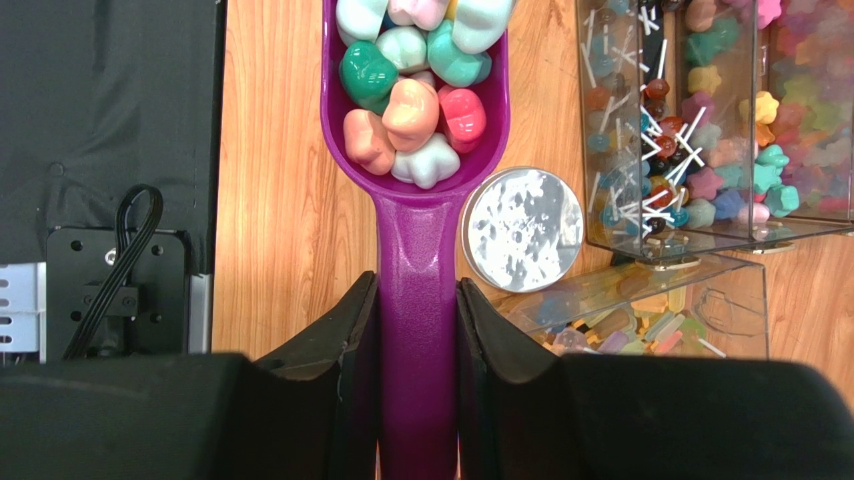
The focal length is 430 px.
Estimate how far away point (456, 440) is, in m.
0.115
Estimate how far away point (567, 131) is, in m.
0.300
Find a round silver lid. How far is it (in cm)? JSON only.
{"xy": [521, 227], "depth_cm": 29.0}
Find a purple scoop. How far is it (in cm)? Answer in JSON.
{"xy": [417, 231], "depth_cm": 11.4}
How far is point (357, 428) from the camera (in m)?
0.086
